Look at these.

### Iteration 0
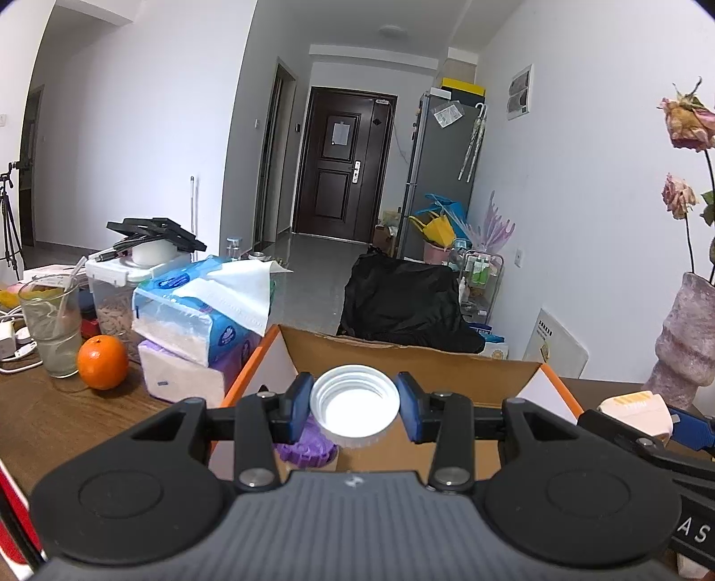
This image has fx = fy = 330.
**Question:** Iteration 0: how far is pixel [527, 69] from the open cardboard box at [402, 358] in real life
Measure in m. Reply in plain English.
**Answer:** The distance separating the open cardboard box at [402, 358] and pixel [527, 69] is roughly 2.19 m.


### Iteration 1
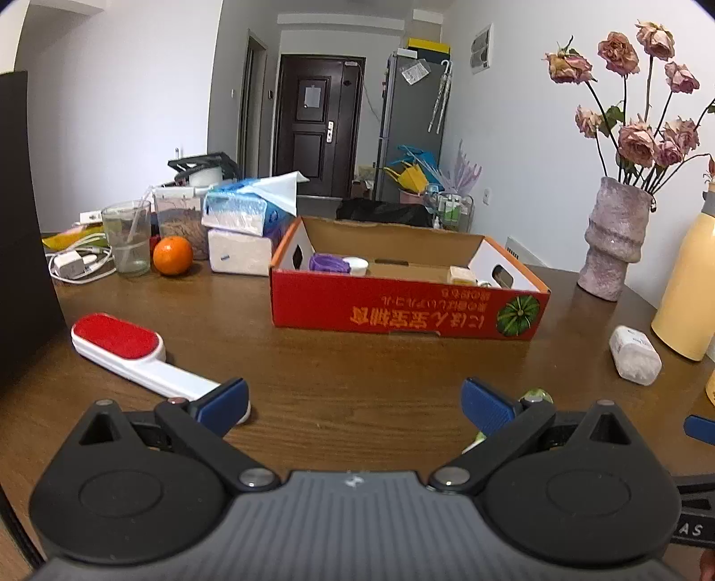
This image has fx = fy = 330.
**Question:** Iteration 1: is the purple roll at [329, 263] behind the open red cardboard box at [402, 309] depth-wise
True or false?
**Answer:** True.

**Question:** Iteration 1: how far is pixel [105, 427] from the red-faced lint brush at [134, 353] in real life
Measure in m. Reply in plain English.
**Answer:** The red-faced lint brush at [134, 353] and pixel [105, 427] sit about 0.23 m from each other.


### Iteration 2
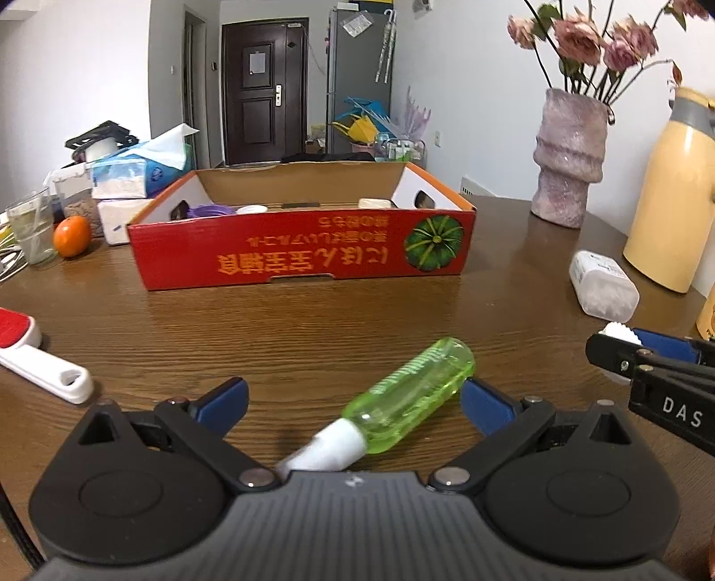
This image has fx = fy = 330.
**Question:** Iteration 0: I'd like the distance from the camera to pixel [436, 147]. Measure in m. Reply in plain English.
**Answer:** Pixel [436, 147] appears at a camera distance of 2.63 m.

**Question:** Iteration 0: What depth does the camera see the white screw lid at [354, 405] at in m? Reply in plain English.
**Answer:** Looking through the camera, the white screw lid at [354, 405] is about 0.15 m away.


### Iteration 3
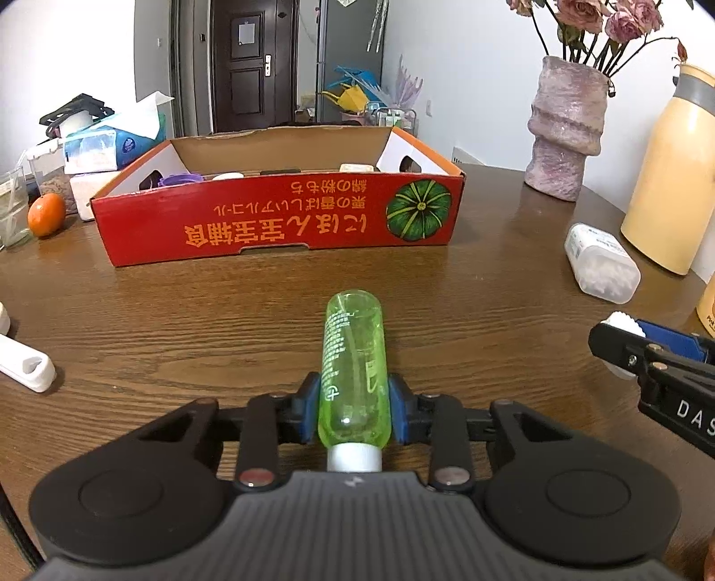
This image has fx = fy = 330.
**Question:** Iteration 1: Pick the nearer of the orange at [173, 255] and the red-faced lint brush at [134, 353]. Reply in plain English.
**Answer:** Measured from the camera, the closer of the orange at [173, 255] and the red-faced lint brush at [134, 353] is the red-faced lint brush.

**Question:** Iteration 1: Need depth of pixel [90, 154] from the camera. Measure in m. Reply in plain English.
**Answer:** Pixel [90, 154] sits 2.21 m from the camera.

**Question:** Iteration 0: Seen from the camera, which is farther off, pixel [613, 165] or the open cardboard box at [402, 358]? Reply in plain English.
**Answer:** Depth comparison of pixel [613, 165] and the open cardboard box at [402, 358]: the farther is pixel [613, 165].

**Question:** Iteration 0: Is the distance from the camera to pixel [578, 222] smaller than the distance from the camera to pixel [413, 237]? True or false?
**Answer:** True.

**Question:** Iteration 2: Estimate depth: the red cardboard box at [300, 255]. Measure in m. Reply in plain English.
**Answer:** Looking through the camera, the red cardboard box at [300, 255] is about 0.30 m away.

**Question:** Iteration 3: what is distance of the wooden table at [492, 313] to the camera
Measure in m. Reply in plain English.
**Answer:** From the look of it, the wooden table at [492, 313] is 0.24 m from the camera.

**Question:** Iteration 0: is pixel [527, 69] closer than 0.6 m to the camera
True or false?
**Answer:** False.

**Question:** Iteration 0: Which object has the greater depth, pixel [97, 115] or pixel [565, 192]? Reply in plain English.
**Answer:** Comparing pixel [97, 115] with pixel [565, 192], the object at greater depth is pixel [97, 115].

